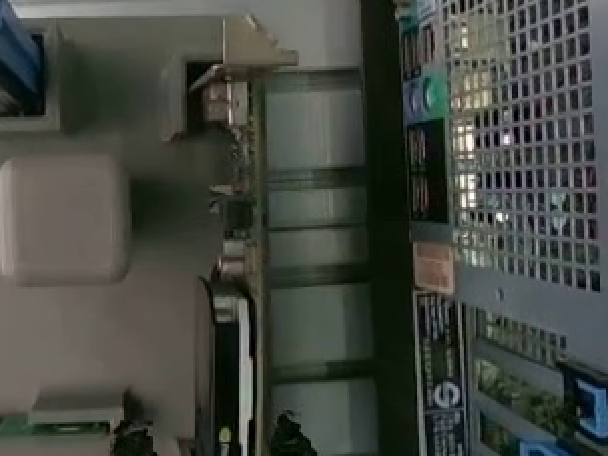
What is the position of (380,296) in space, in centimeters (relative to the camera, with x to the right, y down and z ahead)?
(2.9, 2.7, 31.9)

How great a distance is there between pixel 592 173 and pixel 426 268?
111mm

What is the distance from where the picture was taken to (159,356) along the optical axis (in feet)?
1.030

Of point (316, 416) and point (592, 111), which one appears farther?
point (316, 416)

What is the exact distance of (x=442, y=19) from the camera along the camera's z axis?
0.275 meters

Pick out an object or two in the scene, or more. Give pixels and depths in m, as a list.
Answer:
- gpu [225,412]: 0.242 m

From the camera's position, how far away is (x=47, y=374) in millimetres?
304

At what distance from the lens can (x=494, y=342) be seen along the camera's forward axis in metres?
0.272

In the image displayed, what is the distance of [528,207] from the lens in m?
0.229

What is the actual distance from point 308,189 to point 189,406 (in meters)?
0.100

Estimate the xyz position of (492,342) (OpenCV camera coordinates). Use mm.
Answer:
(60, 37, 272)

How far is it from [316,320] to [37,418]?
119mm

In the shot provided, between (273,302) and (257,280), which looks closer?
(257,280)

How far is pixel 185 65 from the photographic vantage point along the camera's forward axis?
0.894 ft

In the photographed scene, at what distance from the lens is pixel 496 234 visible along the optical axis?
249 mm

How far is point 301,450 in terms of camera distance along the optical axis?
144mm

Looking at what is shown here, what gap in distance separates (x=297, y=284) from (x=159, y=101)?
0.093m

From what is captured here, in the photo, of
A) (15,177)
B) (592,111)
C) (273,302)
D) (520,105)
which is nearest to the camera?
(15,177)
